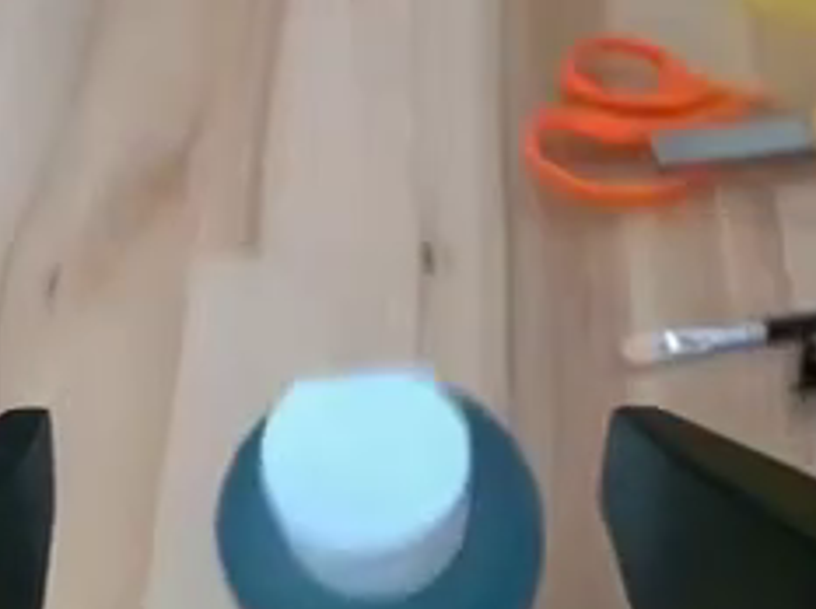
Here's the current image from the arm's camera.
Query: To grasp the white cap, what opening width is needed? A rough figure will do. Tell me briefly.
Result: My estimate is 26 mm.
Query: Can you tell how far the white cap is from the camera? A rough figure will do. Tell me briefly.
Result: Approximately 151 mm.
